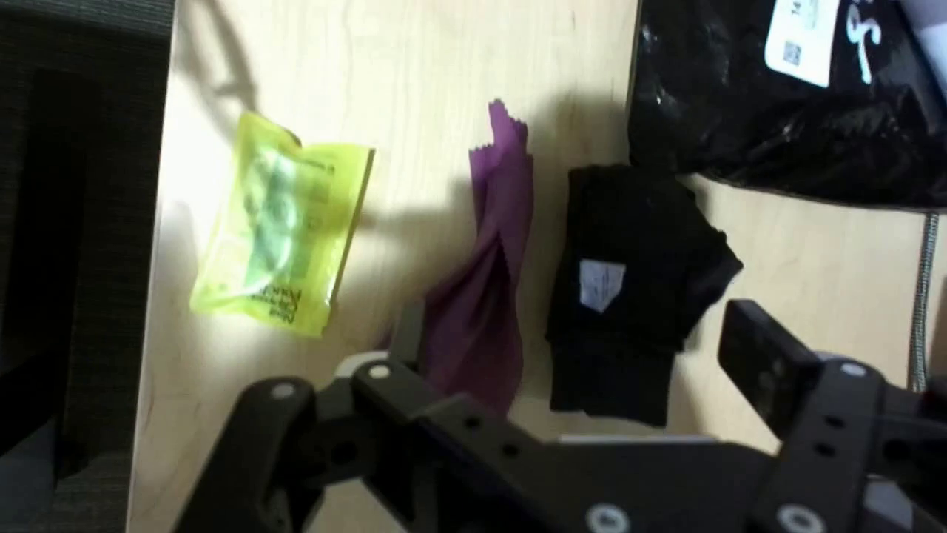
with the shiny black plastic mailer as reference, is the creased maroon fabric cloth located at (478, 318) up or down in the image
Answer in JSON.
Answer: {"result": "down"}
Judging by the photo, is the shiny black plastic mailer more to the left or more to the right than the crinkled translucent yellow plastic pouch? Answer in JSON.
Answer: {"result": "right"}
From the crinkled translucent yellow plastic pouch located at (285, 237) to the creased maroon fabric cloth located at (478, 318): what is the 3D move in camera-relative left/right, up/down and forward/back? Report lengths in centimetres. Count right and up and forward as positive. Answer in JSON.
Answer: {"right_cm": 9.7, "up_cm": -4.3, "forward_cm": 2.2}
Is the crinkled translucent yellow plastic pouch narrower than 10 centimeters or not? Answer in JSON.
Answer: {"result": true}
